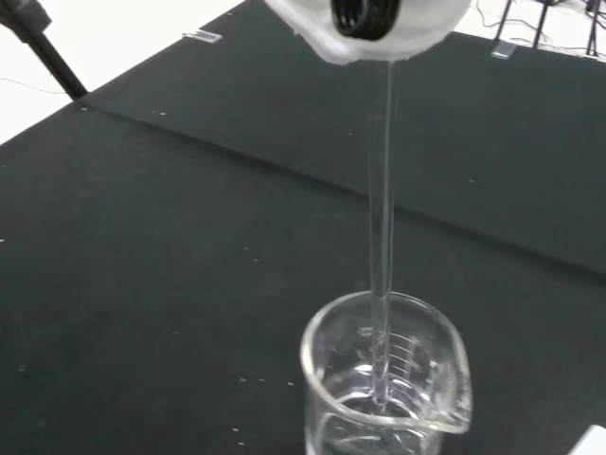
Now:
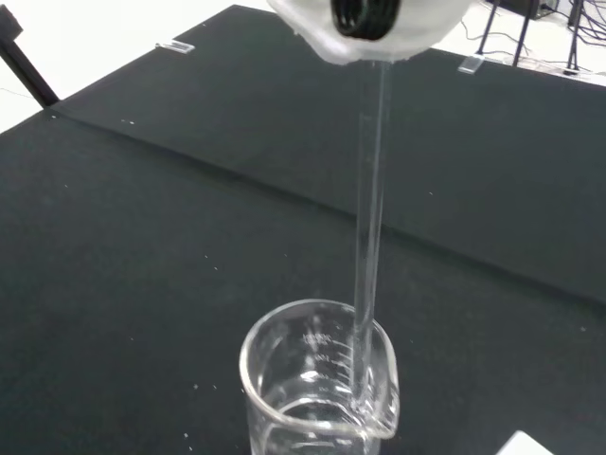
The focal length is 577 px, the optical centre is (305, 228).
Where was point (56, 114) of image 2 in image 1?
[86, 106]
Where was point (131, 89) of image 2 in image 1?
[160, 80]
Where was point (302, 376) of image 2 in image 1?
[356, 369]
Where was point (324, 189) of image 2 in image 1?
[361, 178]
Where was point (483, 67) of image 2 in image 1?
[517, 52]
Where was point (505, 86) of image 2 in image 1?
[540, 72]
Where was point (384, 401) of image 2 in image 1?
[453, 395]
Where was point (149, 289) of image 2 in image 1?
[190, 281]
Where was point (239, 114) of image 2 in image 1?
[270, 103]
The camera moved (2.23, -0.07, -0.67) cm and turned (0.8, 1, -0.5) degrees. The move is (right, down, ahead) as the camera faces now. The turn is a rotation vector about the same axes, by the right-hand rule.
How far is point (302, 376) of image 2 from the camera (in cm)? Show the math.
Match in image 1: (356, 369)
Lens distortion: small
With the camera's turn undone = (356, 369) rotated by (-0.8, -1, 0.5) degrees = (345, 378)
Shift in x = 345 - 302 = 43 px
Pixels from centre = 345 - 305 = 40 px
Depth = (focal length × move right - pixels from centre × move ahead) / shift = (577 × 2.23 - 40 × (-0.67)) / 43 = (1286.71 - (-26.8)) / 43 = 1313.51 / 43 = 30.5 cm
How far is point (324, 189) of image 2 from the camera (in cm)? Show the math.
Match in image 1: (361, 178)
Lens distortion: small
With the camera's turn undone = (361, 178) rotated by (-0.8, -1, 0.5) degrees = (351, 187)
Shift in x = 351 - 324 = 27 px
Pixels from centre = 351 - 305 = 46 px
Depth = (focal length × move right - pixels from centre × move ahead) / shift = (577 × 2.23 - 46 × (-0.67)) / 27 = (1286.71 - (-30.82)) / 27 = 1317.53 / 27 = 48.8 cm
